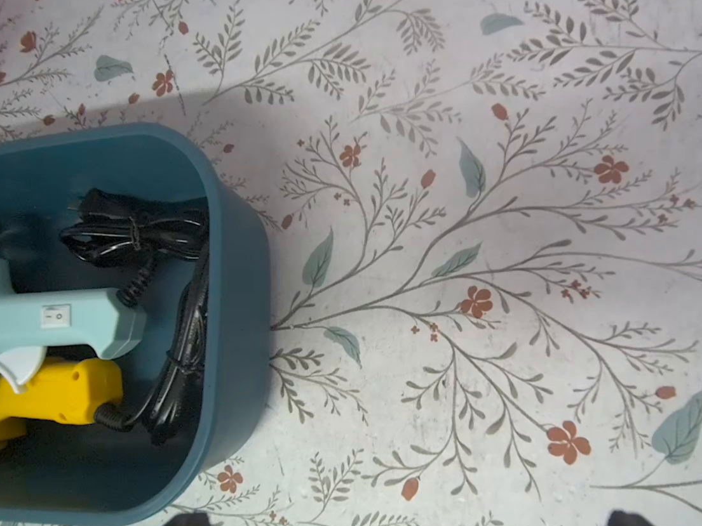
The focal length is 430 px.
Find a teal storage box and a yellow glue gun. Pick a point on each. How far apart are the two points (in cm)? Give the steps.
Teal storage box: pixel (71, 476), depth: about 22.3 cm
Yellow glue gun: pixel (63, 396), depth: about 22.9 cm
Gap across the image: about 3.9 cm
Depth gap = 22.9 - 22.3 = 0.6 cm
Distance = sqrt(gap across the image^2 + depth gap^2) = sqrt(3.9^2 + 0.6^2) = 3.9 cm
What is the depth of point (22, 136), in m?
0.303
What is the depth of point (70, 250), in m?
0.254
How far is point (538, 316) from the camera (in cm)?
21.4
